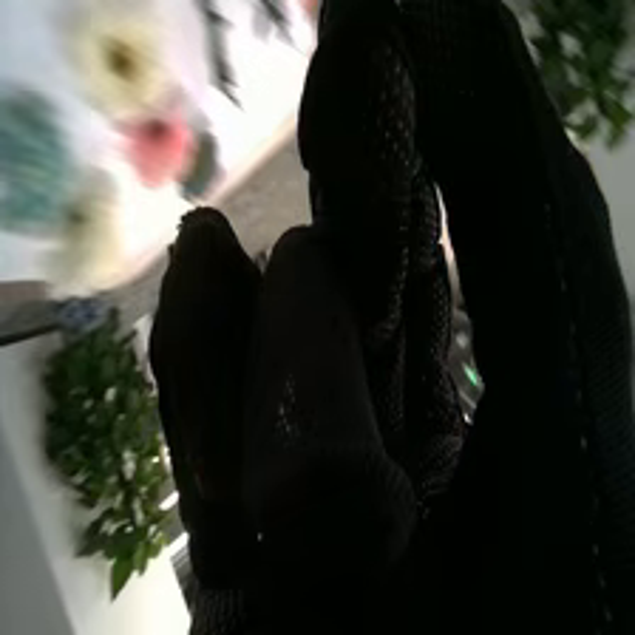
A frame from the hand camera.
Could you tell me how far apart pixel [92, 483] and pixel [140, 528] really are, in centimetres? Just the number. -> 37.8
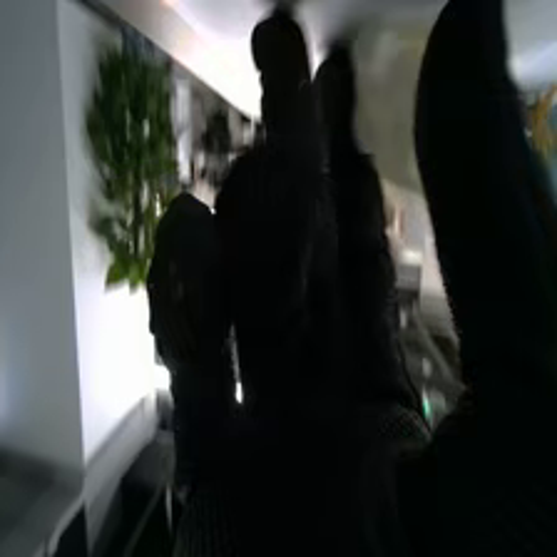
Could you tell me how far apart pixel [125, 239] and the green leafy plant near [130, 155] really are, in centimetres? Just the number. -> 40.8
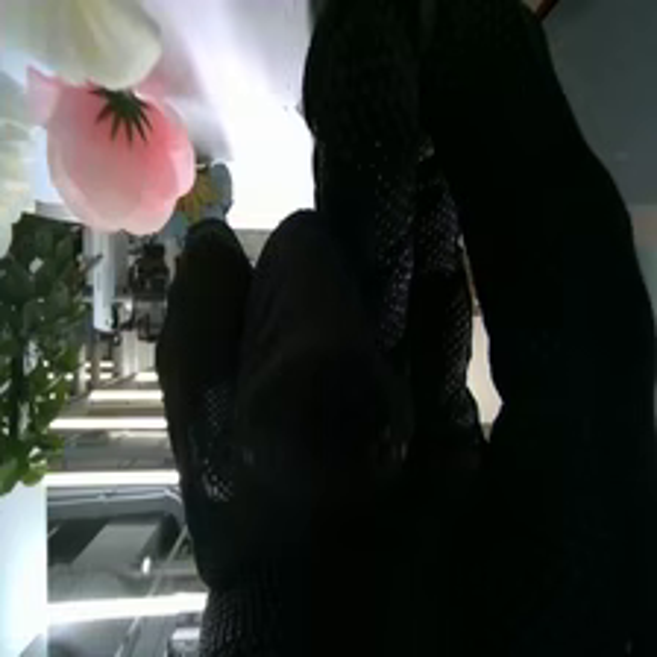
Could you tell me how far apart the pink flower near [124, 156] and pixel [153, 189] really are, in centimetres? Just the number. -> 1.0
